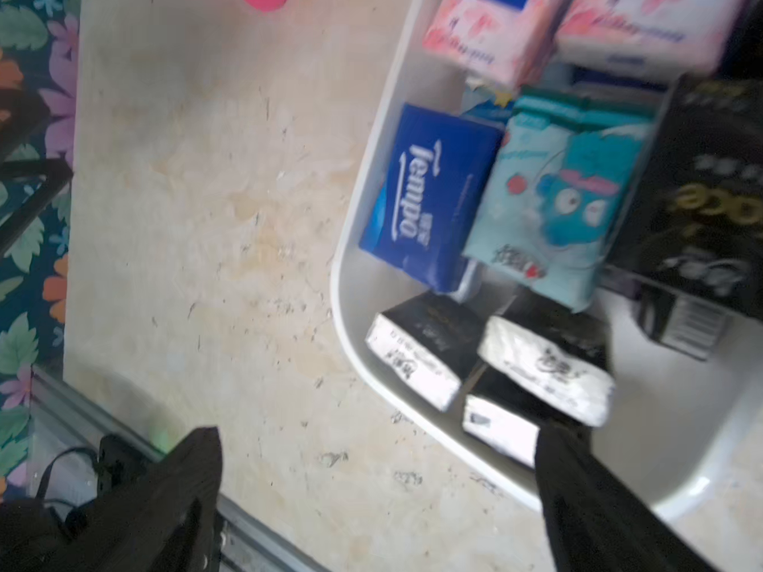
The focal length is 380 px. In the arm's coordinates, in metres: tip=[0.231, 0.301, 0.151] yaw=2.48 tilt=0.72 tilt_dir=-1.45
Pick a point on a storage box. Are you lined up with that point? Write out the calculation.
Storage box: at (365, 181)
Where the gripper would land if lowered vertically: (468, 361)
Error right in the image ~ -0.044 m
Error up in the image ~ 0.076 m
Image right, in the arm's axes = (cos(yaw), sin(yaw)) = (cos(2.48), sin(2.48)) = (-0.789, 0.614)
Image up, in the arm's axes = (-sin(yaw), cos(yaw)) = (-0.614, -0.789)
Move = error right * image right + error up * image up = -0.044 * (-0.789, 0.614) + 0.076 * (-0.614, -0.789) = (-0.012, -0.087) m
Goal = tip + move = (0.231, 0.301) + (-0.012, -0.087) = (0.219, 0.214) m
Distance to move = sqrt((-0.012)**2 + (-0.087)**2) = 0.088 m
Lined up (within 0.02 m)? 0.088 >= 0.02, so no
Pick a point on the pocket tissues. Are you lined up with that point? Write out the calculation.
Pocket tissues: at (555, 205)
Where the gripper would land if lowered vertically: (468, 361)
Error right in the image ~ 0.035 m
Error up in the image ~ 0.062 m
Image right, in the arm's axes = (cos(yaw), sin(yaw)) = (cos(2.48), sin(2.48)) = (-0.789, 0.614)
Image up, in the arm's axes = (-sin(yaw), cos(yaw)) = (-0.614, -0.789)
Move = error right * image right + error up * image up = 0.035 * (-0.789, 0.614) + 0.062 * (-0.614, -0.789) = (-0.066, -0.027) m
Goal = tip + move = (0.231, 0.301) + (-0.066, -0.027) = (0.165, 0.274) m
Distance to move = sqrt((-0.066)**2 + (-0.027)**2) = 0.071 m
Lined up (within 0.02 m)? 0.071 >= 0.02, so no
